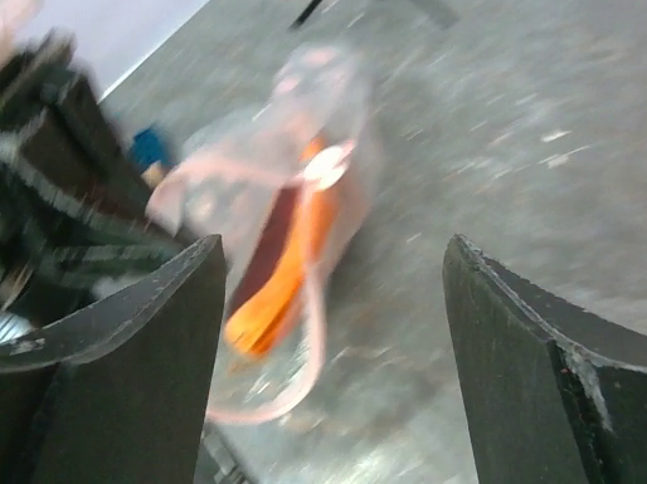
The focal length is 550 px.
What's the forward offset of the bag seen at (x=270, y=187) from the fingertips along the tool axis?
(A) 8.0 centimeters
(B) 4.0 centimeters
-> A
